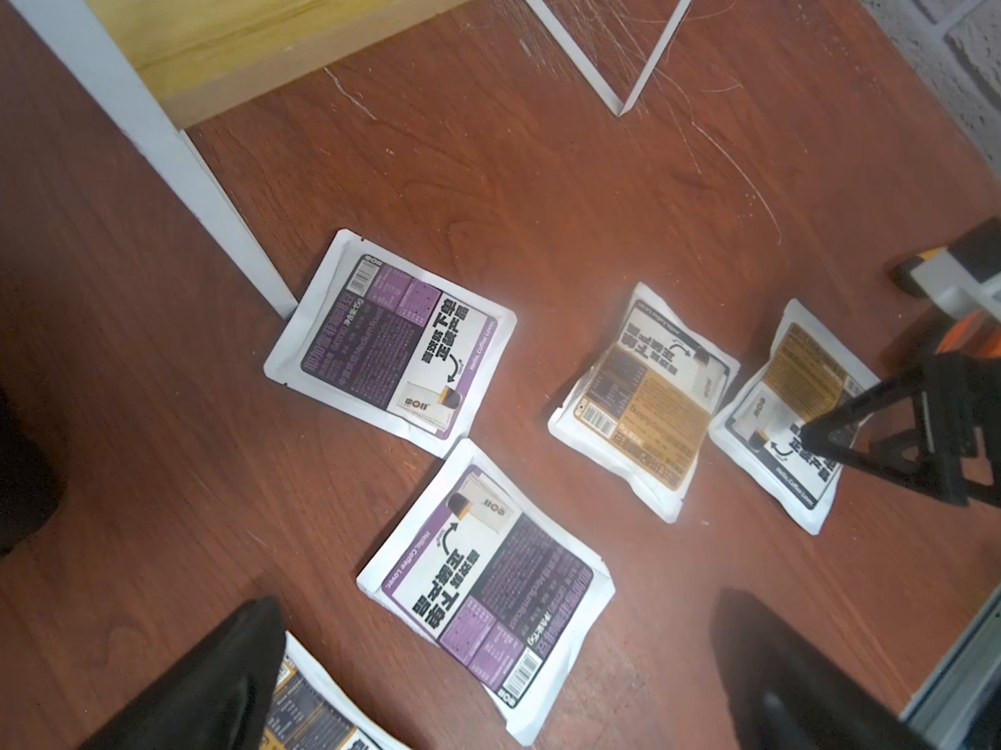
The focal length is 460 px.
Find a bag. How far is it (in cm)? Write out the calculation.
Position in the image: (478, 570)
Edge pixels: (407, 512), (574, 662)
Span in the image = √((574 − 407)² + (662 − 512)²) = 224 px
Physical span ≈ 12.1 cm
Distance = focal length × physical span / span in the image = 460 × 12.1 / 224 = 24.8 cm
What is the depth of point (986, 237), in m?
0.26
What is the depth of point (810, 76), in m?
0.41
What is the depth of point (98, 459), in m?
0.25
